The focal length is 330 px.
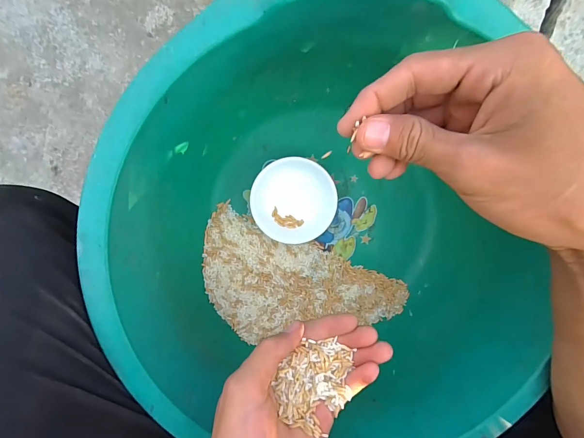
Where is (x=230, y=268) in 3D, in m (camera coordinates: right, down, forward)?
(-0.065, 0.053, 0.349)

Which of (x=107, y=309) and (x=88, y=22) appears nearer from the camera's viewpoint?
(x=107, y=309)

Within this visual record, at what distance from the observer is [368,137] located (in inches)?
6.34

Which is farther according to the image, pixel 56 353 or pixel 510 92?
pixel 56 353

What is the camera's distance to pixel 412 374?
0.312 m

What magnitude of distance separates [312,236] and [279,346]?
0.136 m

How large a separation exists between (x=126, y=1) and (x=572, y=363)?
81.9 cm

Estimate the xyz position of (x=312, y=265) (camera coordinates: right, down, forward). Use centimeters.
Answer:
(2.3, 5.3, 36.8)

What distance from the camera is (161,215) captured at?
0.890ft

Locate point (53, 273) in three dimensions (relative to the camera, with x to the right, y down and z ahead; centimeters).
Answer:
(-14.5, 3.3, 19.8)

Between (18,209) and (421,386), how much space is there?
33.7 centimetres

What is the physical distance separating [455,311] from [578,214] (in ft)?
0.780

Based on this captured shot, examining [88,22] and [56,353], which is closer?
[56,353]

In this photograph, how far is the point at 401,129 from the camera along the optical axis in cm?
16.0

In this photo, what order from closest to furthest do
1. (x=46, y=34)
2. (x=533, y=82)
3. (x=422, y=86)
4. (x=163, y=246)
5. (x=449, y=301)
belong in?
(x=533, y=82)
(x=422, y=86)
(x=163, y=246)
(x=449, y=301)
(x=46, y=34)

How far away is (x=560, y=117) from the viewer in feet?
0.407

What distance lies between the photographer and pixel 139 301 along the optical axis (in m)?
0.242

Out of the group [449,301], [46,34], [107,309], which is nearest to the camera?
[107,309]

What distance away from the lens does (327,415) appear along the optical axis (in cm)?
23.1

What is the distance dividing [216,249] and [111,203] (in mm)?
157

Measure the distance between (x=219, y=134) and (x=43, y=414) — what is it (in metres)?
0.241

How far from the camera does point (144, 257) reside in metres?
0.254

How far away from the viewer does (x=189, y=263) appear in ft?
1.065
